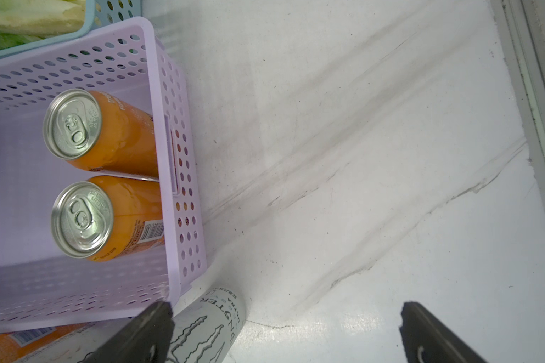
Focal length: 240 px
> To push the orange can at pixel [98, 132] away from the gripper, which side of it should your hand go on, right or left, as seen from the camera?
Right
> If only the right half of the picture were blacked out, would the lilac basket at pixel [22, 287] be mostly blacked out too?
No
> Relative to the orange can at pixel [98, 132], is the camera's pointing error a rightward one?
Yes
